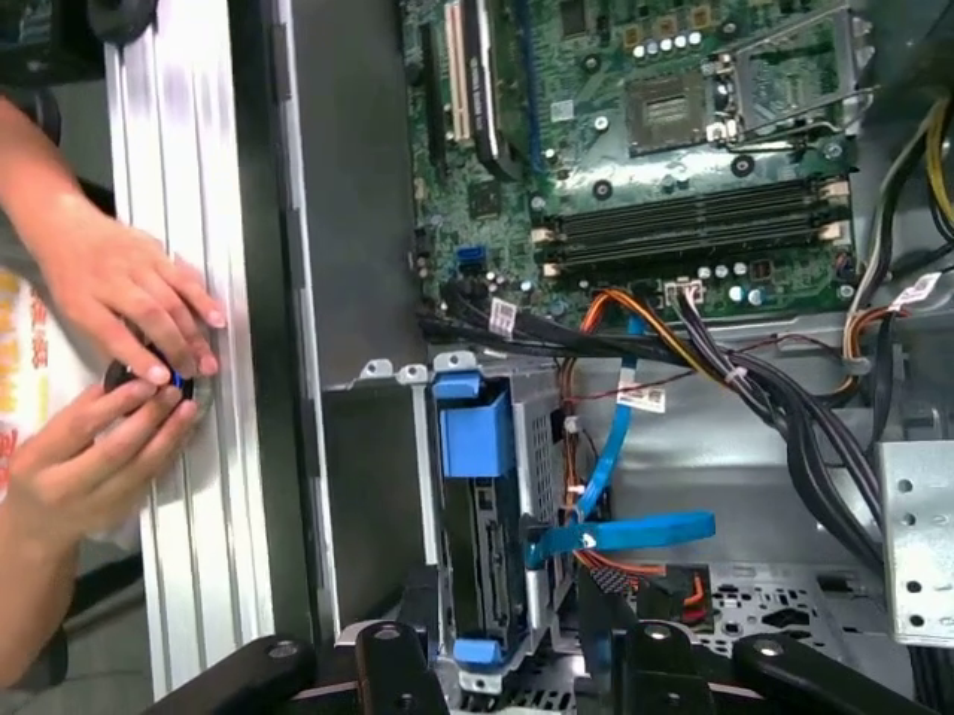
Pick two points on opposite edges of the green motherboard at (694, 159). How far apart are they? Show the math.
Real size ≈ 24.9 cm
Edge pixels: (413, 162), (852, 158)
Apparent size = sqrt((852 - 413)^2 + (162 - 158)^2) = 439 px
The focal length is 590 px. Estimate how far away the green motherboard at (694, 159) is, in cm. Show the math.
Depth = focal length * real size / apparent size = 590 * 24.9 / 439 = 33.5 cm
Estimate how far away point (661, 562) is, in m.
0.354
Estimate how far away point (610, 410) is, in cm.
35.8
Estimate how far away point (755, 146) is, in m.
0.313
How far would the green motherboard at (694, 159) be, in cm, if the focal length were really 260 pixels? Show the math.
Depth = focal length * real size / apparent size = 260 * 24.9 / 439 = 14.7 cm
